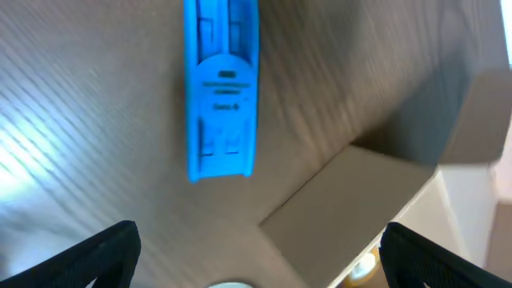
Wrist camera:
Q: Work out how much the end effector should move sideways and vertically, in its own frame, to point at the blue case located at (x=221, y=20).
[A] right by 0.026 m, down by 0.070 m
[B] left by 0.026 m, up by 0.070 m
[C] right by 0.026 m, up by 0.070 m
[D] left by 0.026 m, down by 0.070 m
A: [B]
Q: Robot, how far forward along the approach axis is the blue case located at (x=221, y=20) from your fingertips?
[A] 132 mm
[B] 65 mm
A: [A]
